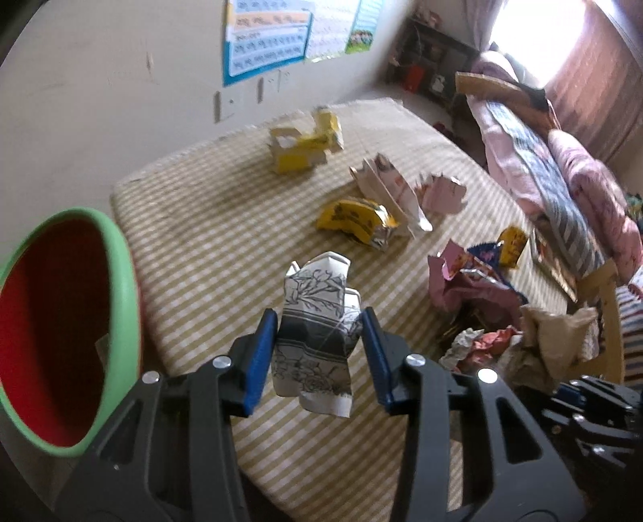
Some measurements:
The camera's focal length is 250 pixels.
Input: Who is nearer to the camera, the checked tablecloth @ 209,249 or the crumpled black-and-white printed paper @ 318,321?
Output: the crumpled black-and-white printed paper
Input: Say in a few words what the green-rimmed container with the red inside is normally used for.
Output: Holding trash
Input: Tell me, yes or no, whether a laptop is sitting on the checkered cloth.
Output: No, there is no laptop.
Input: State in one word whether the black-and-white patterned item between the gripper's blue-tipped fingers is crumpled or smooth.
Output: Crumpled
